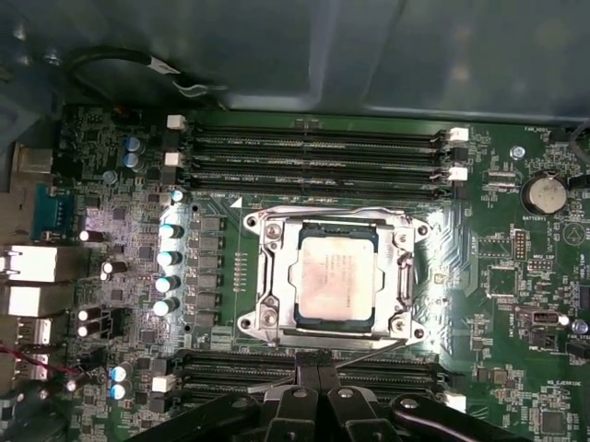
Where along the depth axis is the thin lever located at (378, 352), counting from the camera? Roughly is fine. Close to 20 centimetres.
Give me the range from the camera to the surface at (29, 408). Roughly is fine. Maybe 19 centimetres.
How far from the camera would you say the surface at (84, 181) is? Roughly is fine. The surface at (84, 181) sits about 21 centimetres away.
